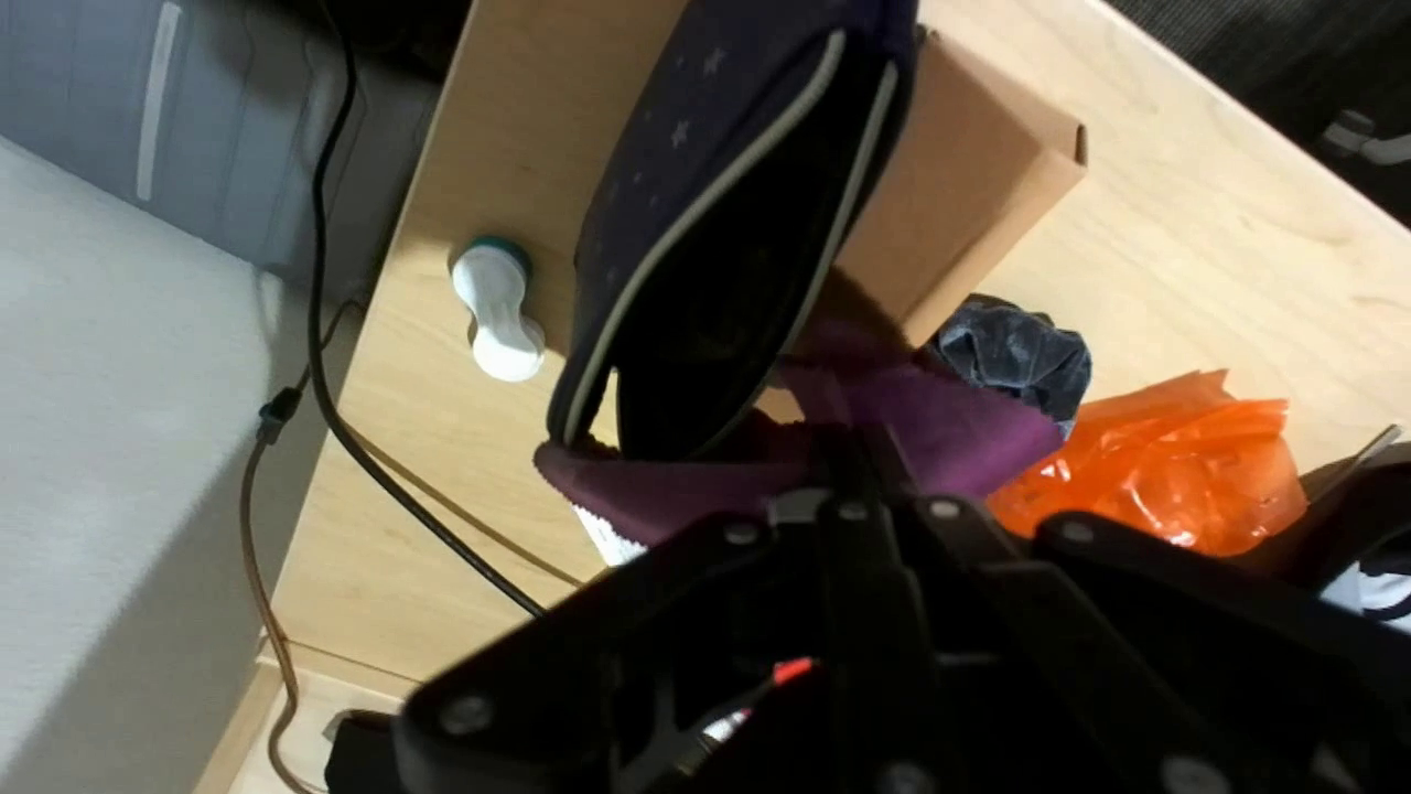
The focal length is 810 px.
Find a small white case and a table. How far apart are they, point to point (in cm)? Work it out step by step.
Small white case: at (499, 309), depth ≈ 33.6 cm
Table: at (1214, 244), depth ≈ 31.1 cm
Offset across the image ≈ 28.2 cm
Depth offset = 33.6 - 31.1 = 2.5 cm
Distance = √(offset across the image² + depth offset²) = √(28.2² + 2.5²) = 28.3 cm
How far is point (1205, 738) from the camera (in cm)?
7.4
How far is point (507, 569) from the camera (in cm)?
47.9
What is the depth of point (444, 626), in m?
0.53
